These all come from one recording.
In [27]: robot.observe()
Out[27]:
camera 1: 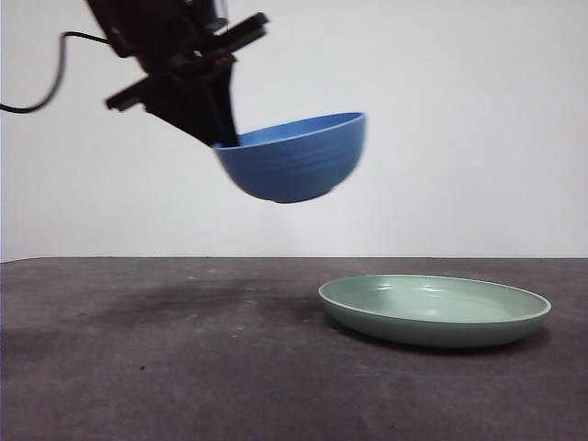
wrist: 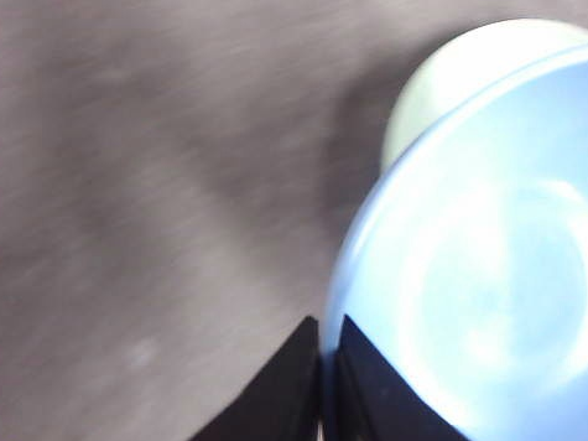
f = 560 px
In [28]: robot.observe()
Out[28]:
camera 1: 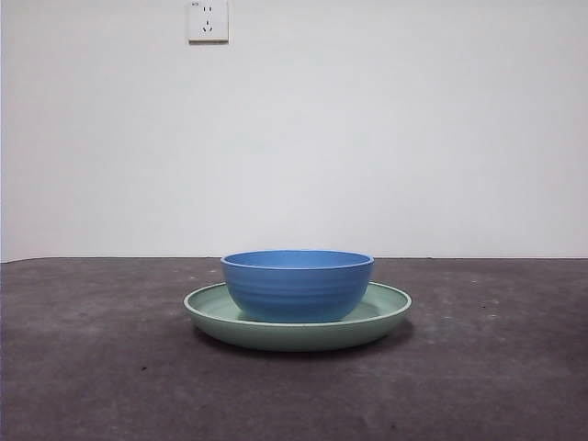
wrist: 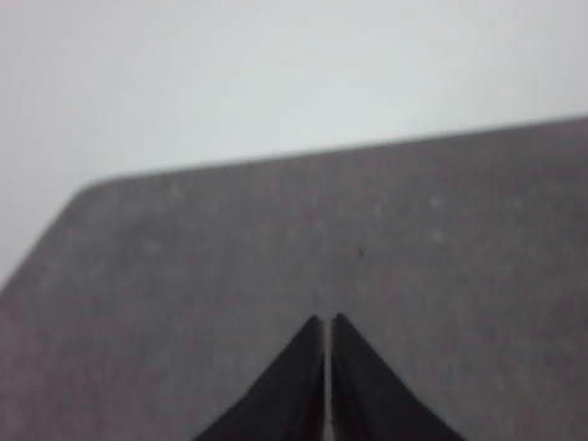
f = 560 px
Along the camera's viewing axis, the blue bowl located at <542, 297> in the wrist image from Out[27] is 0.17 m out.
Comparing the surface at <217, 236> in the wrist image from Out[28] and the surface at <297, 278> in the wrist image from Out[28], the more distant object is the surface at <217, 236> in the wrist image from Out[28].
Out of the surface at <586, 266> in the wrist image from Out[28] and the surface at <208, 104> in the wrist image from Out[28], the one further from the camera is the surface at <208, 104> in the wrist image from Out[28].
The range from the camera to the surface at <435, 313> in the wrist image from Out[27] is 0.16 m.
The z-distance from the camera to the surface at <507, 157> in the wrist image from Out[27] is 0.15 m.
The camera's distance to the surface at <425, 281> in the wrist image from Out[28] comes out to 0.47 m.
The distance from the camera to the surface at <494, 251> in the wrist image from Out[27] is 0.16 m.
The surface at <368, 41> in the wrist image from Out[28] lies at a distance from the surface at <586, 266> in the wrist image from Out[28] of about 0.38 m.
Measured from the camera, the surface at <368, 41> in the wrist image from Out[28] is 0.69 m away.
